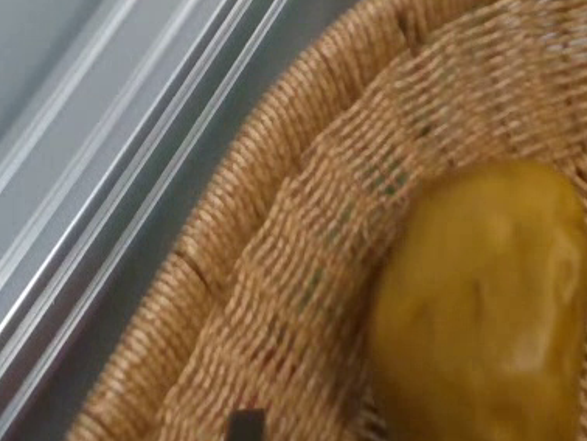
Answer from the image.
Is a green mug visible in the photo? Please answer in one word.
No
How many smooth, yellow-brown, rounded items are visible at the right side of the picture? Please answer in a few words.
One item
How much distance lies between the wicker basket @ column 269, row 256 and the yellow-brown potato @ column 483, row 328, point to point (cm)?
6.4 cm
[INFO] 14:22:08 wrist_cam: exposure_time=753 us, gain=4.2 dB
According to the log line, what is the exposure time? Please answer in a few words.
753 us
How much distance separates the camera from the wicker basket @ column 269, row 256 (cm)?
26.6 cm
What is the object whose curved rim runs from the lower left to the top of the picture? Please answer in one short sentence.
It is a woven wicker basket.
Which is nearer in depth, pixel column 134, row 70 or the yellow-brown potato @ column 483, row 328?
the yellow-brown potato @ column 483, row 328
